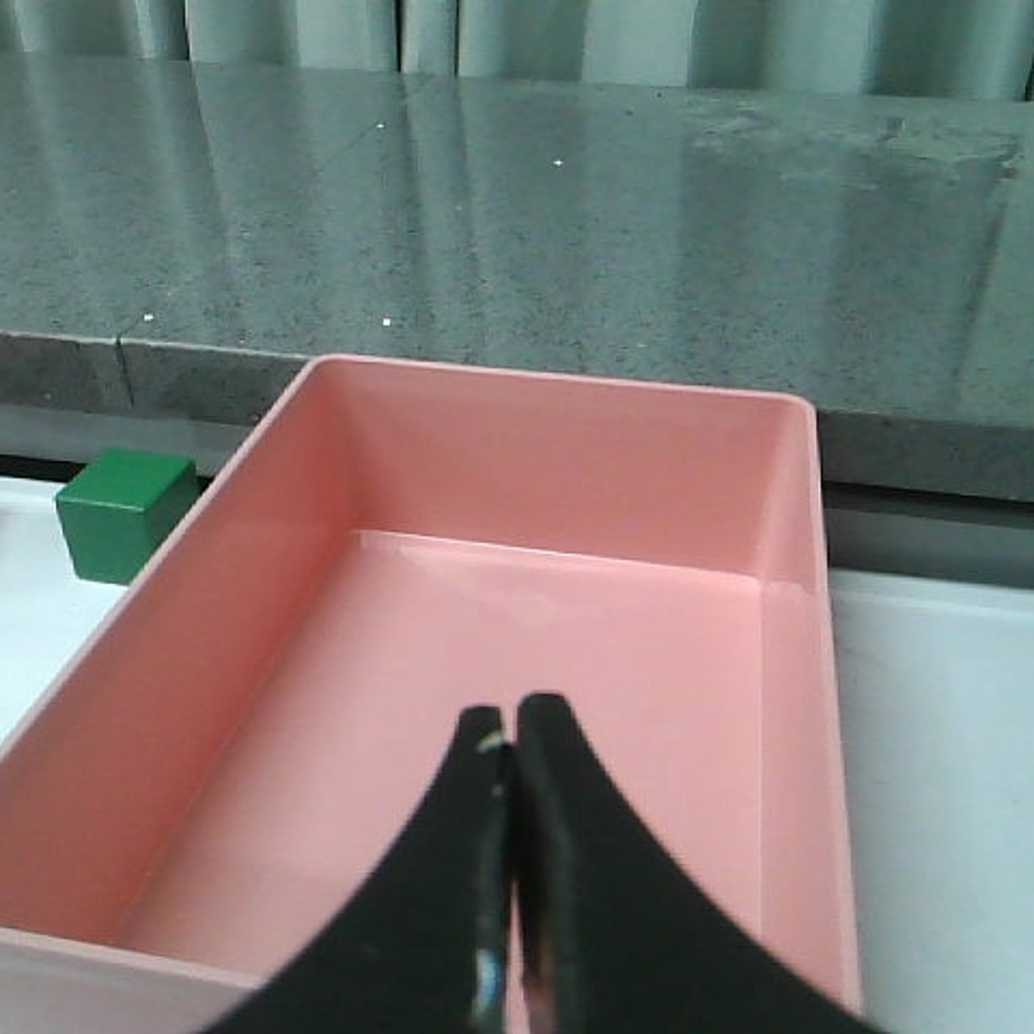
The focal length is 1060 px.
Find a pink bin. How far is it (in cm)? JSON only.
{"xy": [429, 539], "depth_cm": 55.8}
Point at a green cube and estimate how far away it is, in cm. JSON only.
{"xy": [128, 496], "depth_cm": 50.9}
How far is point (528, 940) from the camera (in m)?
0.094
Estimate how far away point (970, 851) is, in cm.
40.6
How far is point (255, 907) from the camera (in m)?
0.375
